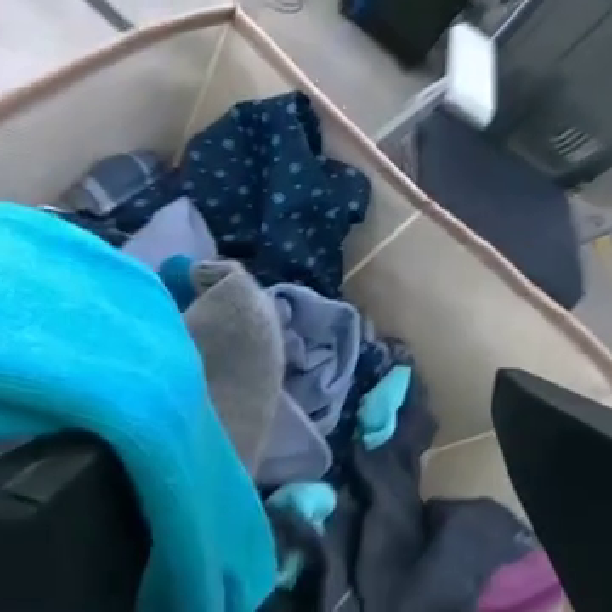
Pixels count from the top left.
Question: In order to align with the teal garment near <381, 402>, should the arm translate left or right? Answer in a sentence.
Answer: For alignment with the teal garment near <381, 402>, the direction of travel is right.

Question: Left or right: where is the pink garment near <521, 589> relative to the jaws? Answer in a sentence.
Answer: The pink garment near <521, 589> lies to the gripper's right.

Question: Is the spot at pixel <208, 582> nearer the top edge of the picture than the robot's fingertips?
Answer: No.

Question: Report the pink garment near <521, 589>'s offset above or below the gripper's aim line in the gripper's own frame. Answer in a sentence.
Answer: For the arm to point straight at the pink garment near <521, 589>, its up/down shift in the tool frame is 13.2 cm down.

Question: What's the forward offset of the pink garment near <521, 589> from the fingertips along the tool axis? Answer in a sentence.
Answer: The fingertips would draw even with the pink garment near <521, 589> after a forward move of 7.5 cm.

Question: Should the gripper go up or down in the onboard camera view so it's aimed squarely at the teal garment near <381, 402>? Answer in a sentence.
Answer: In my own camera frame, to point at the teal garment near <381, 402> I have to go down.

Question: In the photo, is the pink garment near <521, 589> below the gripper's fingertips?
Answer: Yes.

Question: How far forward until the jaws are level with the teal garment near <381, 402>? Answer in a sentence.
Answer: The remaining forward travel before the fingers are even with the teal garment near <381, 402> is 14.4 cm.

